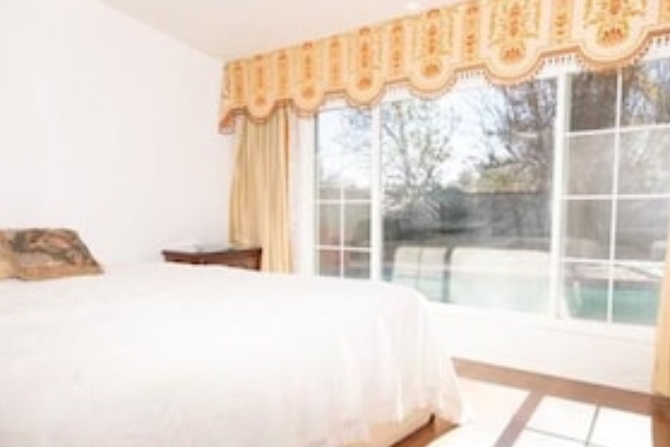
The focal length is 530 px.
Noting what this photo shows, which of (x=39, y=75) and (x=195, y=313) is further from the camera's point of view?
(x=39, y=75)

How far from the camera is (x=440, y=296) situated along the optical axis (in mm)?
3634

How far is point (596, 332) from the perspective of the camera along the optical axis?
9.66 feet

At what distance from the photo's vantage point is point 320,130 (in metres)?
4.06

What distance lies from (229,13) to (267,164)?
3.58ft

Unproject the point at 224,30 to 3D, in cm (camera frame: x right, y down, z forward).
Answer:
(-77, -130, 365)

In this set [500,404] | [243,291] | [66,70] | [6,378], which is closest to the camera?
[6,378]

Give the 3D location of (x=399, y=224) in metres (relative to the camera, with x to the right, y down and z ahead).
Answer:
(0.43, 0.03, 3.77)

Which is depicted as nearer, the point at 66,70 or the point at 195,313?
the point at 195,313

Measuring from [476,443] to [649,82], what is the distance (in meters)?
2.03

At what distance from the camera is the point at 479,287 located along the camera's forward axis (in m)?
3.49

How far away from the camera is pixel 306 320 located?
1.67 metres

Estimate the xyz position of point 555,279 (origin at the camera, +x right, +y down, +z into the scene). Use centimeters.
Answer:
(125, 34, 313)

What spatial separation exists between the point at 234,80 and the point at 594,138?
2527mm

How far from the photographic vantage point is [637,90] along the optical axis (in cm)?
290

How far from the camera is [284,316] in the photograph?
166 cm

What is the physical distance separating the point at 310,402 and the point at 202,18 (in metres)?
2.81

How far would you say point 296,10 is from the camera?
3338 mm

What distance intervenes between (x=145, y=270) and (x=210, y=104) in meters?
1.79

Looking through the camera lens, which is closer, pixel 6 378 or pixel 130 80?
pixel 6 378

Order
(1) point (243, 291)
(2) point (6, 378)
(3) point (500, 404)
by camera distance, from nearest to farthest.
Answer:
(2) point (6, 378) < (1) point (243, 291) < (3) point (500, 404)

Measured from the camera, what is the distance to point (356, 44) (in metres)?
3.49

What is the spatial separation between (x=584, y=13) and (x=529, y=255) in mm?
1325
